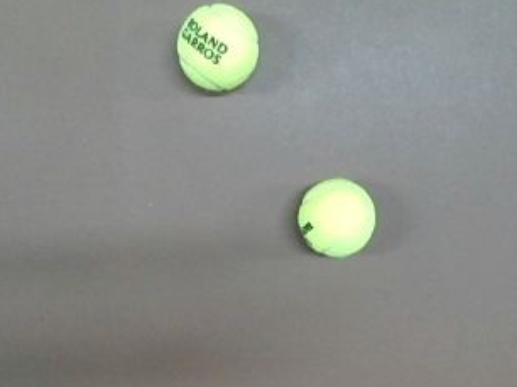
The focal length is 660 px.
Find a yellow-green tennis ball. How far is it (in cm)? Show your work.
Position in the image: (215, 41)
Endpoints: (217, 4), (217, 90)
Size in pixels = 90 - 4 = 86 px
True size ≈ 6.7 cm
Depth = focal length × true size / size in pixels = 660 × 6.7 / 86 = 51.4 cm
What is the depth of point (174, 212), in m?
0.608
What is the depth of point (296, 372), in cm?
63.9
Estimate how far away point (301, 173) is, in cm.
59.8
